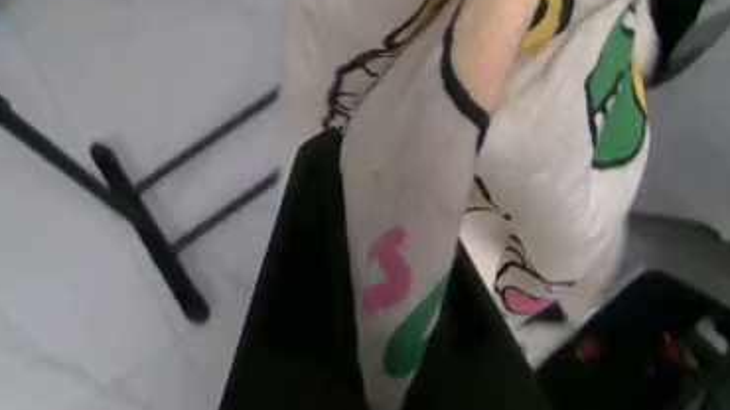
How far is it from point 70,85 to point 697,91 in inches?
45.68

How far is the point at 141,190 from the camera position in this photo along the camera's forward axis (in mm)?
1140

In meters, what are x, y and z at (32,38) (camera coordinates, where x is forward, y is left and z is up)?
(1.253, 0.696, 0.347)

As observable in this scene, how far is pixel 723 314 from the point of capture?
0.810m

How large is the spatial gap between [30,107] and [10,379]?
0.524 meters

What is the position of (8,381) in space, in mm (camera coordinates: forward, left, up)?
(1045, 608, -303)

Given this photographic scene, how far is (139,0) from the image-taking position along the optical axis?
1274 mm

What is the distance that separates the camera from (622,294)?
2.654ft

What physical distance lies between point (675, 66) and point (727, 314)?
44.6 centimetres

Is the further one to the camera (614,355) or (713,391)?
(614,355)

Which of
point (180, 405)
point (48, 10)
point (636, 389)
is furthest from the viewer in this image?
point (48, 10)

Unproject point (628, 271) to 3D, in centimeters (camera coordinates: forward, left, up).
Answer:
(81.6, -31.3, -7.9)

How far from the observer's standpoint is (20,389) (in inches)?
40.98

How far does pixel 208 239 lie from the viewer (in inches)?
43.85

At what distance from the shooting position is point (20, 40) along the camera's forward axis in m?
1.251

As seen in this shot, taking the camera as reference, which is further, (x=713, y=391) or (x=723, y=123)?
(x=723, y=123)

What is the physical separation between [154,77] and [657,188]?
36.38 inches

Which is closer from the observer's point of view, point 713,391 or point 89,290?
point 713,391

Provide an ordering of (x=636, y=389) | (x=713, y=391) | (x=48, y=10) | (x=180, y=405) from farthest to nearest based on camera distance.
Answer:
(x=48, y=10)
(x=180, y=405)
(x=636, y=389)
(x=713, y=391)

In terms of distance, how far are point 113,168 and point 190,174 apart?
14.2 centimetres

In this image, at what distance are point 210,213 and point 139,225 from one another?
0.418 feet

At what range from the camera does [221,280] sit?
1.092 m

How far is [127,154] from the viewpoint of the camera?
1.170 m
